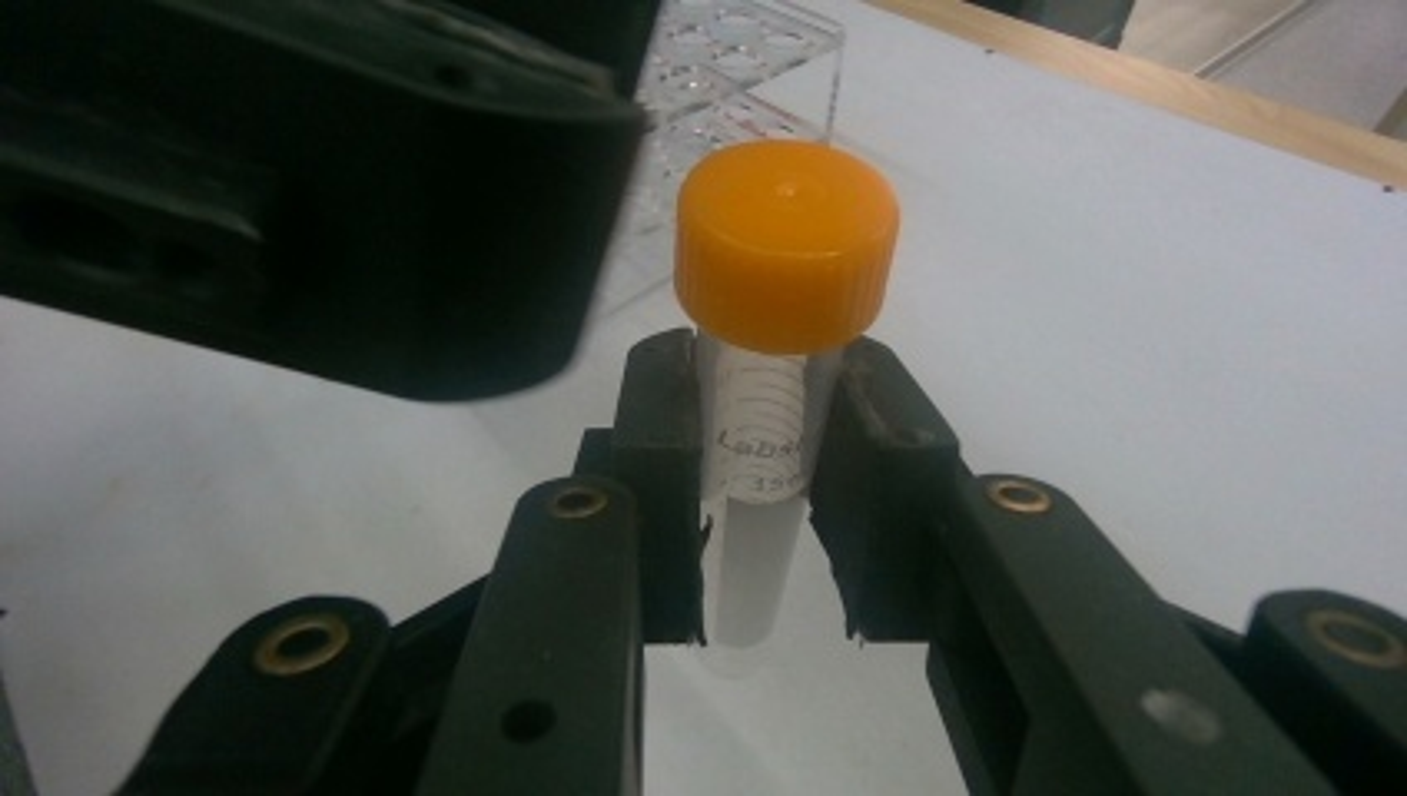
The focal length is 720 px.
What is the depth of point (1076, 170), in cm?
32.8
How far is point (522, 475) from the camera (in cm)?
22.1
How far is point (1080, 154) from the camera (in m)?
0.337
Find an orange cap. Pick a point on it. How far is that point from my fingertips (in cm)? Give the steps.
Where the fingertips would meet: at (759, 439), depth ≈ 11.2 cm
Orange cap: at (788, 210), depth ≈ 5.8 cm
Forward = object depth − fingertip depth = 5.8 − 11.2 = -5.4 cm
Right of the fingertips ≈ -0.2 cm
Down from the fingertips ≈ -2.1 cm
Straight-line distance = √(forward² + right² + down²) = √((-5.4)² + (-0.2)² + (-2.1)²) = 5.8 cm
